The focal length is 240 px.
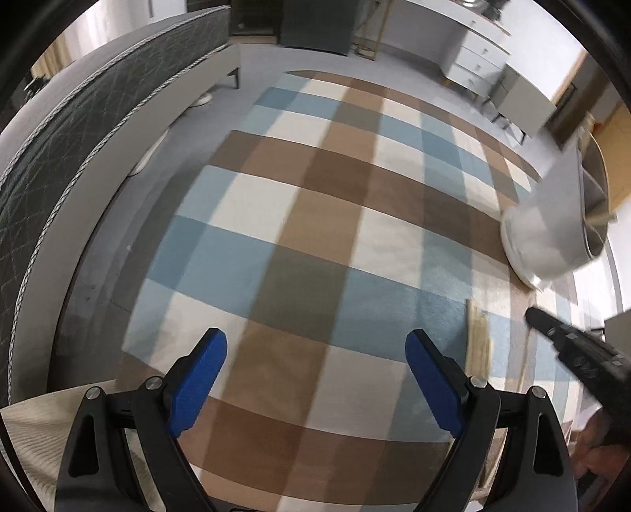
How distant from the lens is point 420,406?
0.507 feet

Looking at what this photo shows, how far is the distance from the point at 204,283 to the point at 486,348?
0.252m

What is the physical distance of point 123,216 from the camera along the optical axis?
0.548 m

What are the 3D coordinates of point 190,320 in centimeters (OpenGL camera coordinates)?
(-9.2, -3.9, -16.1)

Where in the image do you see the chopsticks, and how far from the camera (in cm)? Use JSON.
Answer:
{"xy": [479, 339], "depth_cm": 17.8}

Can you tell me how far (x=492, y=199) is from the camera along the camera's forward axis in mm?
254

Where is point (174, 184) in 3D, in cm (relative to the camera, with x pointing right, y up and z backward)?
(-41.5, 24.9, -60.6)

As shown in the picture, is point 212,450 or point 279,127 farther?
point 279,127

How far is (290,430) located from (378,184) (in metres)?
0.231

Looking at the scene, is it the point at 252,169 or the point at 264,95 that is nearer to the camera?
the point at 252,169

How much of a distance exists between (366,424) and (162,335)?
16.4 centimetres

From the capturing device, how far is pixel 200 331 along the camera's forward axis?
0.521 ft

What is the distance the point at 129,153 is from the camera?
442 millimetres

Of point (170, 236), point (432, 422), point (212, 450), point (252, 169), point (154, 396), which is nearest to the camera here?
point (154, 396)

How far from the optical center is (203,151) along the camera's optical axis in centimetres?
66.7

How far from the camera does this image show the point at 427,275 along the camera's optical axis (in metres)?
0.197

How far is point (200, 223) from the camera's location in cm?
19.0

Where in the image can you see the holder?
[552, 229]
